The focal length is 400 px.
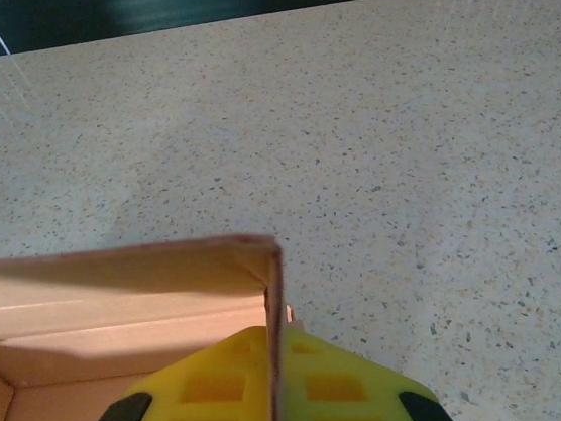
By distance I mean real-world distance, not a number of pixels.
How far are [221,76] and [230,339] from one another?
0.325m

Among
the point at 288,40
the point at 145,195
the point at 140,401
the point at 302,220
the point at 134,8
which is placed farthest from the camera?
the point at 134,8

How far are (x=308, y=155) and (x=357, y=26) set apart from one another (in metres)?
0.199

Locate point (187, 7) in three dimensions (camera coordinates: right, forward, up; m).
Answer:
(-0.104, 0.430, 0.226)

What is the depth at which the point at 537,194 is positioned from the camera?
0.811 ft

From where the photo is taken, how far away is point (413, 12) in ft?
1.349

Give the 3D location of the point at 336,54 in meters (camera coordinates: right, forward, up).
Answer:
(0.053, 0.373, 0.148)

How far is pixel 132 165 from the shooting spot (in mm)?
297

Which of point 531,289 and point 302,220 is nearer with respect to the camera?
point 531,289

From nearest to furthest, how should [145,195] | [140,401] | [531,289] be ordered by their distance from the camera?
[140,401]
[531,289]
[145,195]

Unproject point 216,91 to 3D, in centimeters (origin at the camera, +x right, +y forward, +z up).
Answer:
(-5.8, 35.1, 10.7)

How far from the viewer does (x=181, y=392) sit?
0.066 metres

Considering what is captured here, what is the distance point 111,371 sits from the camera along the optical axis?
7.37 inches

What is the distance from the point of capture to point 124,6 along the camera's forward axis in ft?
1.379

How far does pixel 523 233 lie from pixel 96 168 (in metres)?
0.293

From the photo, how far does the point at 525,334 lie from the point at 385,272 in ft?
0.232

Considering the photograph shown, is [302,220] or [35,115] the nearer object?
[302,220]

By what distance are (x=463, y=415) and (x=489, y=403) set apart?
0.52 inches

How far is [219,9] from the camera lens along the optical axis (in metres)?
0.436

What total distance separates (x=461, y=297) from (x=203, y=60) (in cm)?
31.6

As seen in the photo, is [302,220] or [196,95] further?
[196,95]

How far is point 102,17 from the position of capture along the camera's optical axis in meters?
0.426

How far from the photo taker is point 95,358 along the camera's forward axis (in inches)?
6.83
